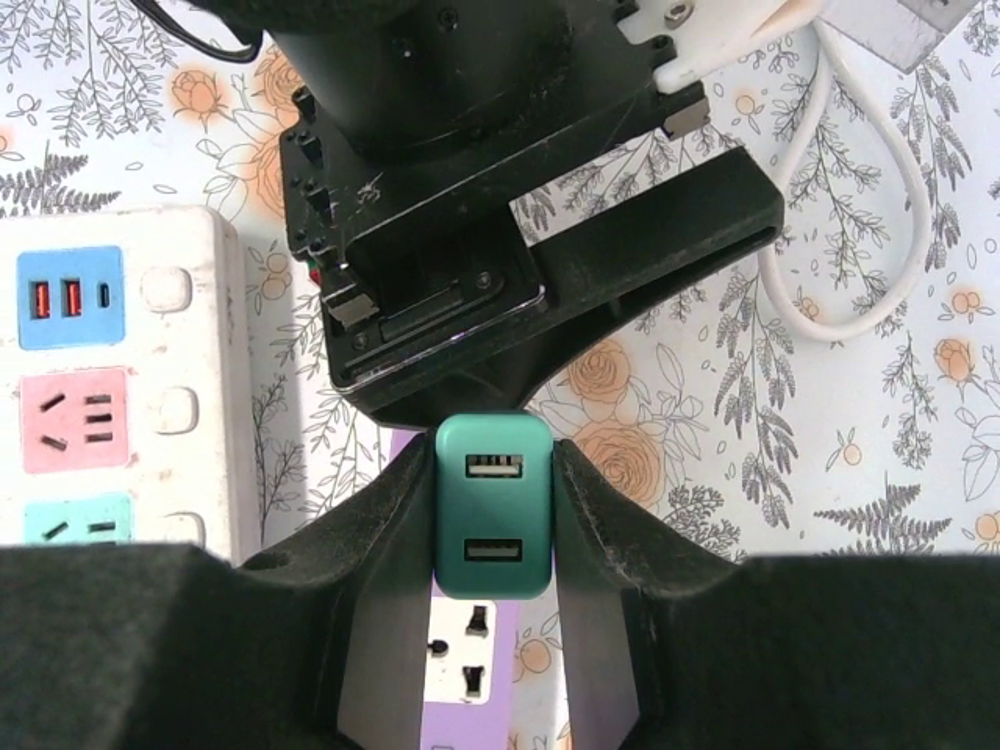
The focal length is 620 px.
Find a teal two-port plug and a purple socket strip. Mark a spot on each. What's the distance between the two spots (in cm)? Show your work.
Teal two-port plug: at (492, 503), depth: about 13.2 cm
Purple socket strip: at (469, 688), depth: about 20.4 cm
Gap across the image: about 7.8 cm
Depth gap = 20.4 - 13.2 = 7.2 cm
Distance = sqrt(gap across the image^2 + depth gap^2) = sqrt(7.8^2 + 7.2^2) = 10.6 cm
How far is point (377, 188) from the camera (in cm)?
12.7
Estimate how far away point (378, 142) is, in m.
0.124
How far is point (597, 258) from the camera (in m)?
0.127
